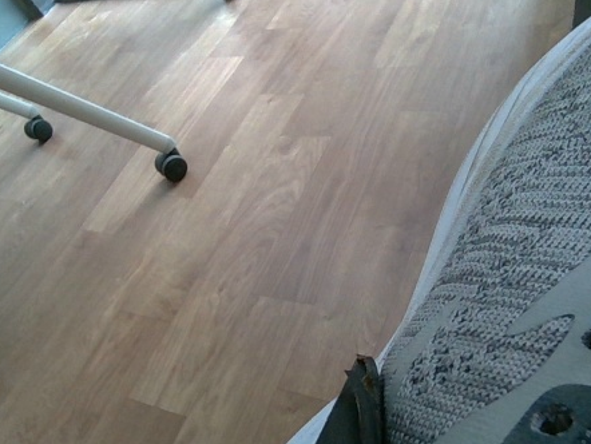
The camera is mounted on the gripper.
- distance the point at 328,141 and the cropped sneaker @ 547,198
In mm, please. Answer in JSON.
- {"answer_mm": 884}
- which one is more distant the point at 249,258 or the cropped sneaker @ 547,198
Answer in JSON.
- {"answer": "point at 249,258"}
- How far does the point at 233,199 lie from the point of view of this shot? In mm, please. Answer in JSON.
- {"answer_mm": 959}
